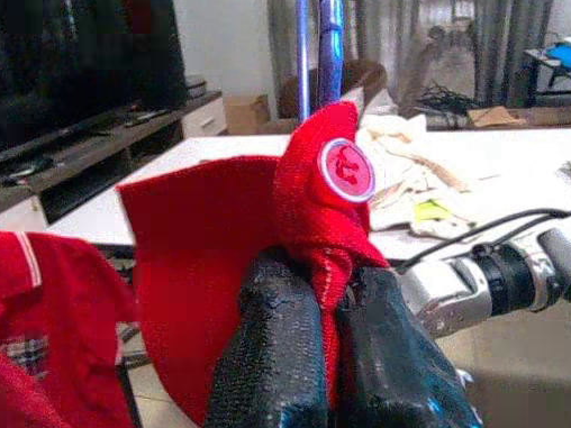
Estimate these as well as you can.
Point 400,201 is how far from the camera? Roughly is fine.
=> 76 centimetres
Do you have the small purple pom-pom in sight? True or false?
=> false
Quick one: depth of the red button? Roughly is fine.
=> 8 centimetres
